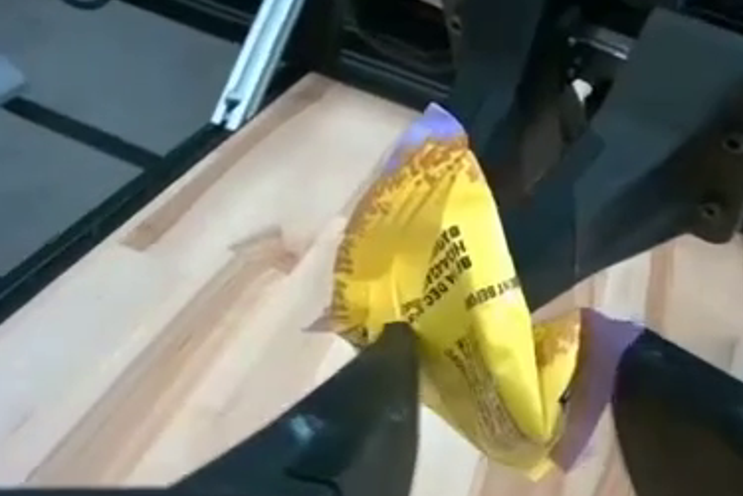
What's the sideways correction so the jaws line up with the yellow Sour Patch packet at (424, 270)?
1.7 cm to the left
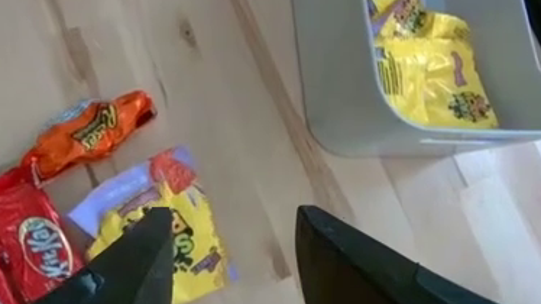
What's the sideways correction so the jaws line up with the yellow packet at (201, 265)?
1.0 cm to the left
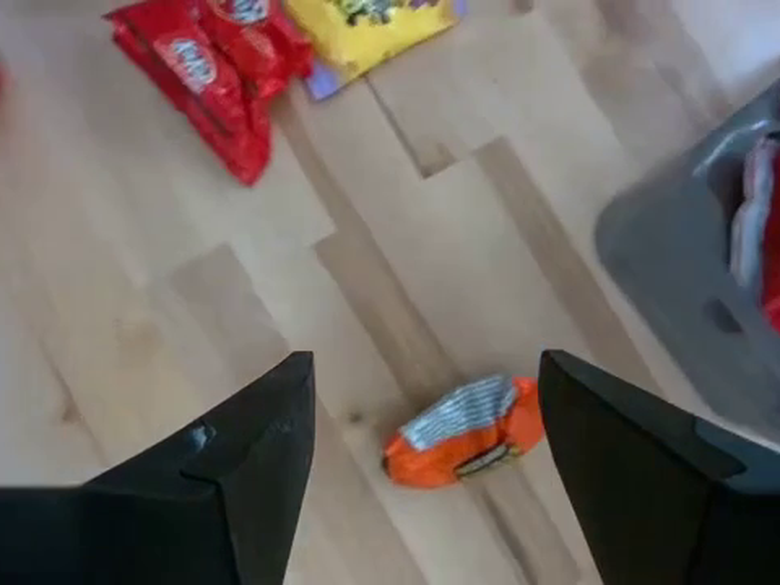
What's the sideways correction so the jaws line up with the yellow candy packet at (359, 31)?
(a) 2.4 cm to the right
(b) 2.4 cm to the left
b
